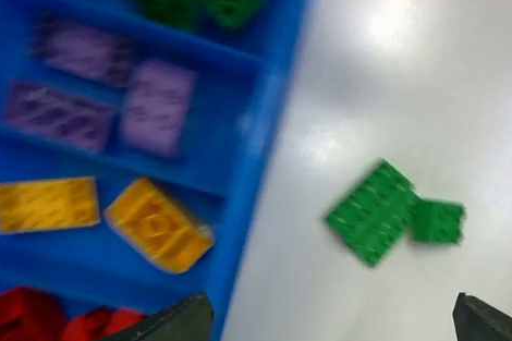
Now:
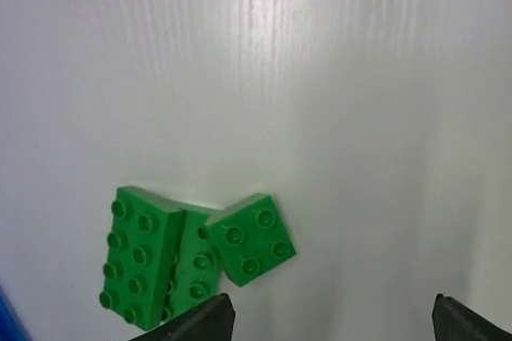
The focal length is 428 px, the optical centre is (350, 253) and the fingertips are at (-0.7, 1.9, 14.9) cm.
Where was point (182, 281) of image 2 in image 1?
[379, 229]
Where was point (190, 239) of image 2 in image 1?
[399, 207]
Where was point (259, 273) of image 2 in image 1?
[426, 243]
